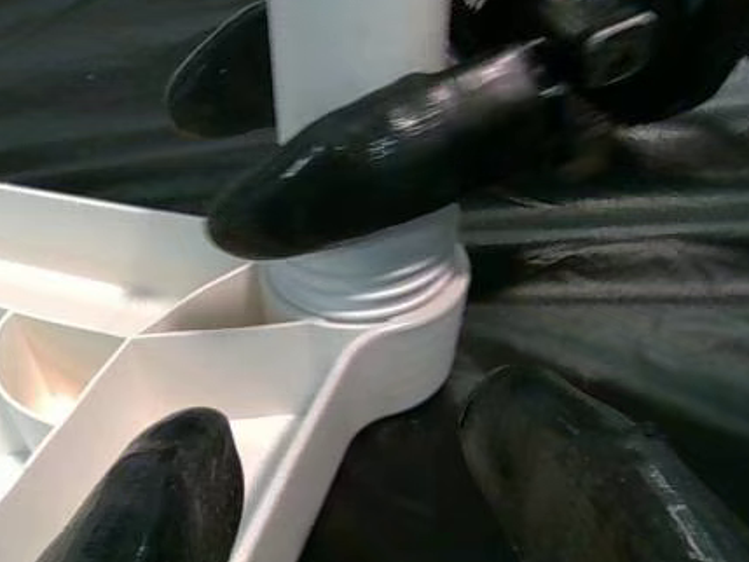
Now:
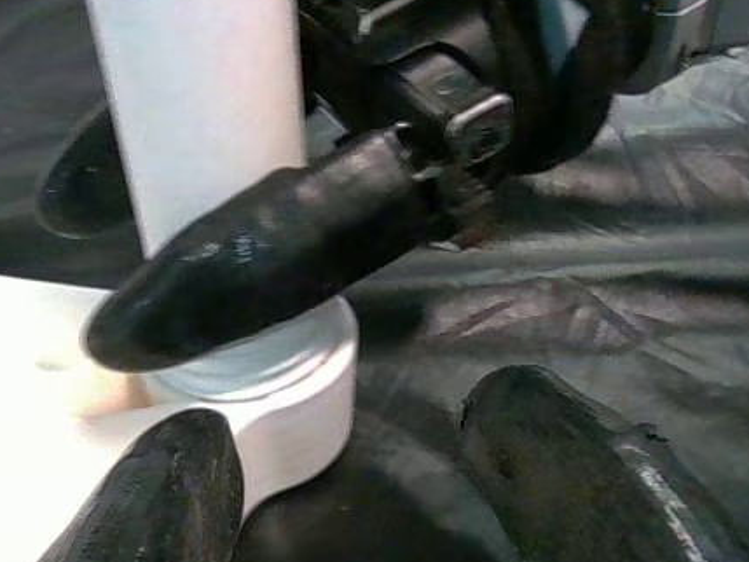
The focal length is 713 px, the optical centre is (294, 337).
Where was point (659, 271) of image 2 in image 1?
[739, 233]
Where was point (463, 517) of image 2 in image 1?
hidden
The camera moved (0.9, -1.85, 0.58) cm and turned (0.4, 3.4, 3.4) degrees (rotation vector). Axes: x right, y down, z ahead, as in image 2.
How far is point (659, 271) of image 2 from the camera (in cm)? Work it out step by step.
In image 1: (739, 233)
Lens distortion: small
With the camera's turn undone = (739, 233) rotated by (-0.4, -3.4, -3.4) degrees = (675, 217)
Disparity in y = 217 − 271 = -54 px
Pixels from centre = 217 − 337 = -120 px
Depth = (focal length × move down − pixels from centre × move ahead) / disparity = (713 × (-1.85) − (-120) × 0.58) / (-54) = (-1319.05 − (-69.6)) / (-54) = -1249.45 / (-54) = 23.1 cm
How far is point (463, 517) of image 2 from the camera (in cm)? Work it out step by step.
In image 1: hidden, so can't triangulate
Depth ≈ 17.6 cm
